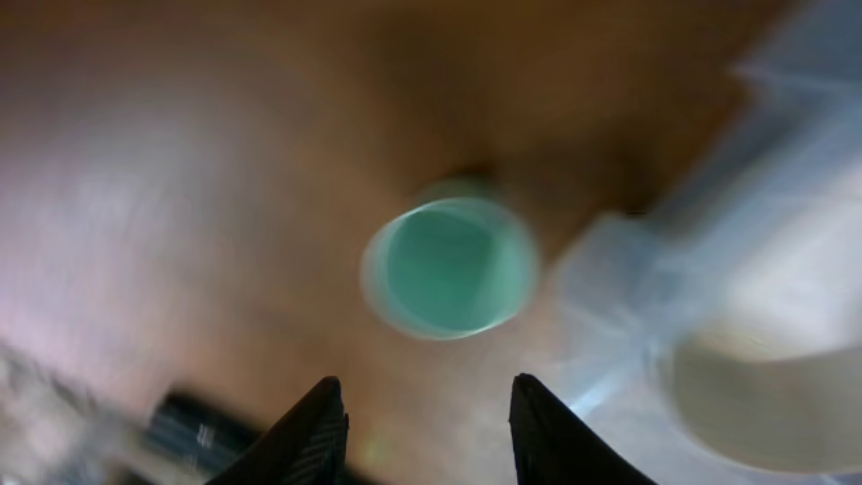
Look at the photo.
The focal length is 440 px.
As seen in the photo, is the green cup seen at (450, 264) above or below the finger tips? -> above
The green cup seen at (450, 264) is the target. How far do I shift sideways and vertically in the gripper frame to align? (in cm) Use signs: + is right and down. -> 1.2, 6.0
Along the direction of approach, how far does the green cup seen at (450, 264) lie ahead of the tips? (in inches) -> 6.6
